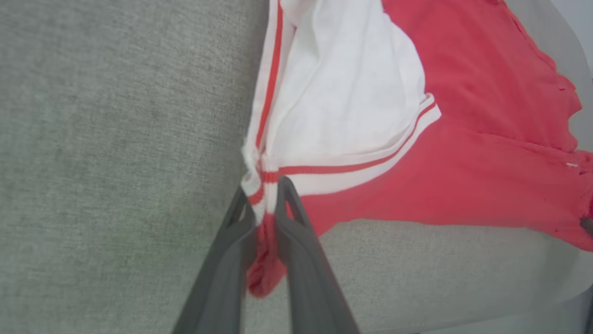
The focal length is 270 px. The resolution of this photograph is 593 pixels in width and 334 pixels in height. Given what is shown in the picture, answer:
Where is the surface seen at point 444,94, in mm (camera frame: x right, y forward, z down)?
(107, 200, -53)

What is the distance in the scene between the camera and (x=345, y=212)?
0.153 m

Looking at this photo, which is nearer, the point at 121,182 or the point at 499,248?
the point at 121,182

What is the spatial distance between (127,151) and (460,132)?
215mm

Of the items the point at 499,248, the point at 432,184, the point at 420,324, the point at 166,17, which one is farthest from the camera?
the point at 499,248

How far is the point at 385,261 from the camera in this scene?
190mm

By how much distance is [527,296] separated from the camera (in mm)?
304

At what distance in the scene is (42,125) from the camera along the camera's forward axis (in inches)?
3.79

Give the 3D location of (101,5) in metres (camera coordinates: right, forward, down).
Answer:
(-0.083, 0.106, -0.069)

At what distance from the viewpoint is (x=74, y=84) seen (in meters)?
0.101

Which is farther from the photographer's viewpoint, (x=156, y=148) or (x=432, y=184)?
(x=432, y=184)

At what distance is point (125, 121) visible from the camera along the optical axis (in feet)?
0.362

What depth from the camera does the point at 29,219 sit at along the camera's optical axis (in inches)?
3.72

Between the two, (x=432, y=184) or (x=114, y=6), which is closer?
(x=114, y=6)

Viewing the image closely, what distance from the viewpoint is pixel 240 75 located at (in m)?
0.136

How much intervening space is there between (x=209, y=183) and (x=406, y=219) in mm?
139

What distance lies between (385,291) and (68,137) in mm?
205

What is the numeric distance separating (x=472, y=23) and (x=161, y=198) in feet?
0.874

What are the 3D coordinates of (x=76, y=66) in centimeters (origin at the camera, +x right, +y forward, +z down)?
(-9.0, 10.2, -4.1)

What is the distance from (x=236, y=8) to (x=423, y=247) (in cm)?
20.5

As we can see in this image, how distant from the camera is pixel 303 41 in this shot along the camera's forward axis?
0.405 feet

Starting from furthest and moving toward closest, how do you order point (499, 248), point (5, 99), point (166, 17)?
point (499, 248), point (166, 17), point (5, 99)

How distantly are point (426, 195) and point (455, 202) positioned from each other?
0.030 metres
